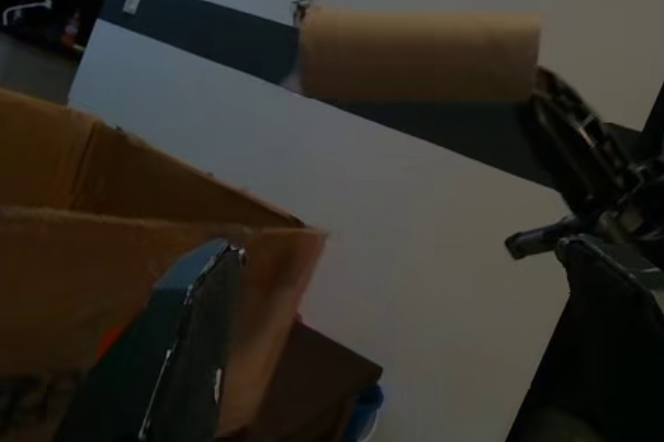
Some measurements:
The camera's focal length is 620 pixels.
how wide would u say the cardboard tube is A gripper closing on the cardboard tube needs an opening of about 3.5 centimeters.
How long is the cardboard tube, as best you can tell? Lengthwise, the cardboard tube comes in at around 9.6 centimeters.
